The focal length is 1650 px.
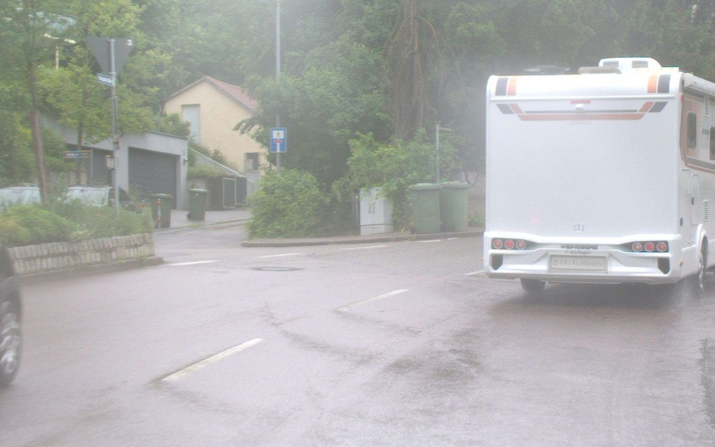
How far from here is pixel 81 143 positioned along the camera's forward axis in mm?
54426

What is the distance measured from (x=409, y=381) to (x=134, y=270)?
11.6 m

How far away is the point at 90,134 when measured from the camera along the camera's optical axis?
56.4 metres

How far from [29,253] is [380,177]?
16921 mm

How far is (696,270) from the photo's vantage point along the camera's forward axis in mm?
17456

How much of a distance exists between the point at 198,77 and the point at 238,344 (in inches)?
2487

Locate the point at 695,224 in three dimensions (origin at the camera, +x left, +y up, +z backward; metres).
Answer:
(-3.59, -0.02, -17.53)

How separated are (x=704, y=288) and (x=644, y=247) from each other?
1.39 metres

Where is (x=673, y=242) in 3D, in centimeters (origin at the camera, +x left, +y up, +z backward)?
(-331, -20, -1735)

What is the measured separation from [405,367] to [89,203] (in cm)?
1255

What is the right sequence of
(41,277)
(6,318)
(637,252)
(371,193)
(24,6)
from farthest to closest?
(371,193) > (24,6) > (41,277) > (637,252) > (6,318)

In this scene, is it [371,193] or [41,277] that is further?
[371,193]

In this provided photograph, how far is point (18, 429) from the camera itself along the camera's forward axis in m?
9.69

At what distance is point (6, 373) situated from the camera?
439 inches

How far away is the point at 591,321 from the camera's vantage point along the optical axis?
1736 centimetres

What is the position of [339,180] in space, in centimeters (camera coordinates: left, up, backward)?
(46, 109, -4231)

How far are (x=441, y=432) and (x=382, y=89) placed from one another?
31422 millimetres

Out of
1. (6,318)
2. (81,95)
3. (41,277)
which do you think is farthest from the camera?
(81,95)

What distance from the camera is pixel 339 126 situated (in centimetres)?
4019

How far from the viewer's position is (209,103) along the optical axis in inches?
3027

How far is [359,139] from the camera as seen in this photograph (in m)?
36.5

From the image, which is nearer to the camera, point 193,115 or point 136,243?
point 136,243

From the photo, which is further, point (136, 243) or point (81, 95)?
point (81, 95)
